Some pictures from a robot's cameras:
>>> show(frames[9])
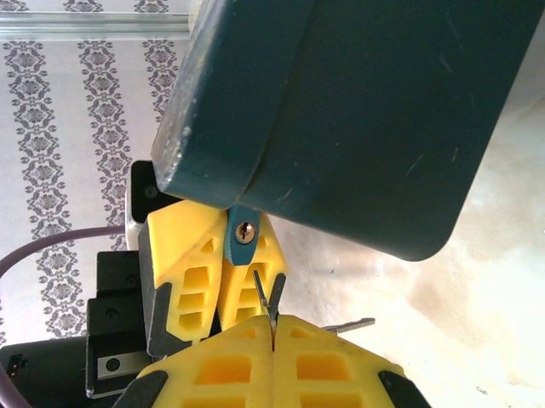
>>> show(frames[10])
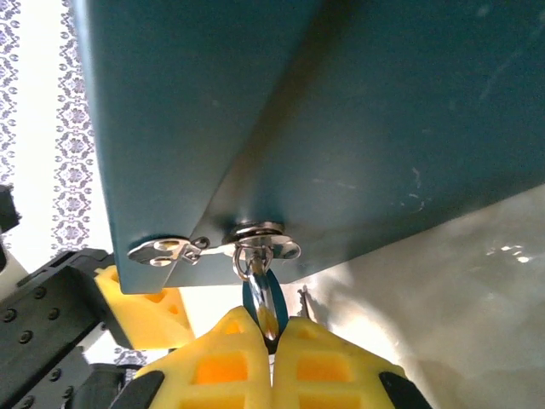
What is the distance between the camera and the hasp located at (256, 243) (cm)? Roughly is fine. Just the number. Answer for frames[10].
9

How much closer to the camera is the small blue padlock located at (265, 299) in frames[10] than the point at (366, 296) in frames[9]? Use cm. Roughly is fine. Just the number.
15

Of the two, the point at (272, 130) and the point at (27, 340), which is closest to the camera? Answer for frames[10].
point at (272, 130)

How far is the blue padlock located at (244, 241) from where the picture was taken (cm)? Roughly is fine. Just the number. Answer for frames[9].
12

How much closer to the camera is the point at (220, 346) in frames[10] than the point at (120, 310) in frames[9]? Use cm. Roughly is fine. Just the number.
9

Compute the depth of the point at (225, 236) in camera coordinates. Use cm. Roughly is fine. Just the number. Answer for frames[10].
9

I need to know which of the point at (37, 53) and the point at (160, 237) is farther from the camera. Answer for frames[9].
point at (37, 53)

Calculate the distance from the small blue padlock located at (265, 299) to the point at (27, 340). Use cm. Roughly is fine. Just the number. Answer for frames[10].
16

